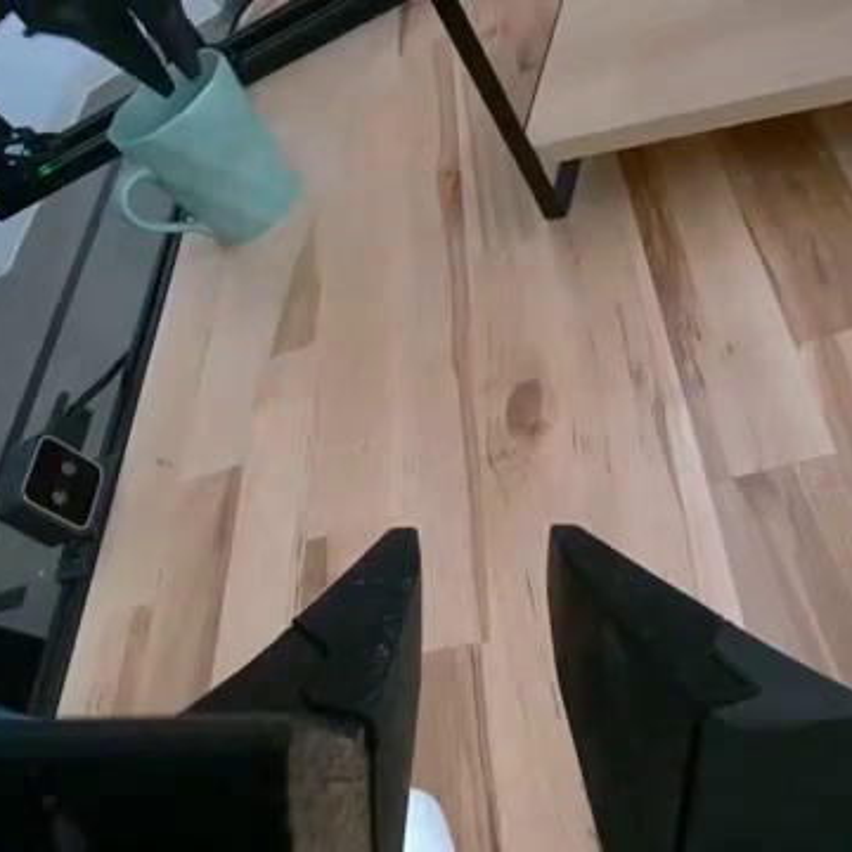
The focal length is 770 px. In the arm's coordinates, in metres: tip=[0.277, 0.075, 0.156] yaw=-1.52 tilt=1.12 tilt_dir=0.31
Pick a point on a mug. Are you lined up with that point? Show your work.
Mug: at (209, 145)
Going straight down, the gripper lands at: (720, 815)
Gap right in the picture ≈ -0.197 m
Gap up in the picture ≈ 0.380 m
Picture right, in the arm's axes = (cos(yaw), sin(yaw)) = (cos(-1.52), sin(-1.52)) = (0.051, -0.999)
Picture up, in the arm's axes = (-sin(yaw), cos(yaw)) = (0.999, 0.051)
Move = gap right * picture right + gap up * picture up = -0.197 * (0.051, -0.999) + 0.380 * (0.999, 0.051) = (0.370, 0.216) m
New position = tip + move = (0.277, 0.075) + (0.370, 0.216) = (0.647, 0.291) m
Length of the move = sqrt(0.370^2 + 0.216^2) = 0.428 m
Lined up (within 0.02 m)? 0.428 >= 0.02, so no
